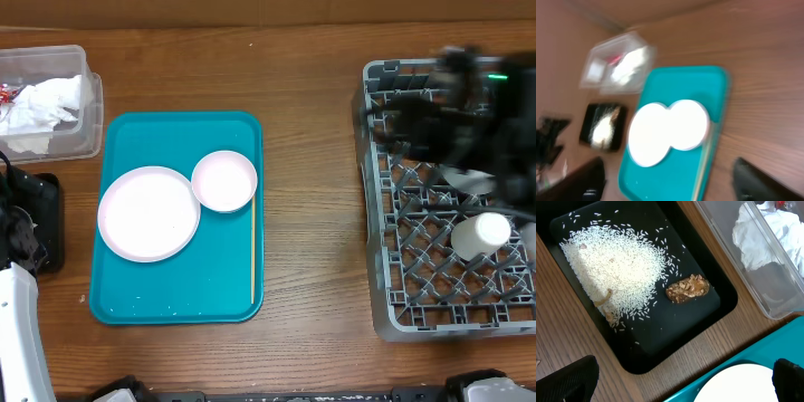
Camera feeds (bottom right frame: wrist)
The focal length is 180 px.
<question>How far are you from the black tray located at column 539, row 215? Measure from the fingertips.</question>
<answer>Estimated at 11.8 in.</answer>
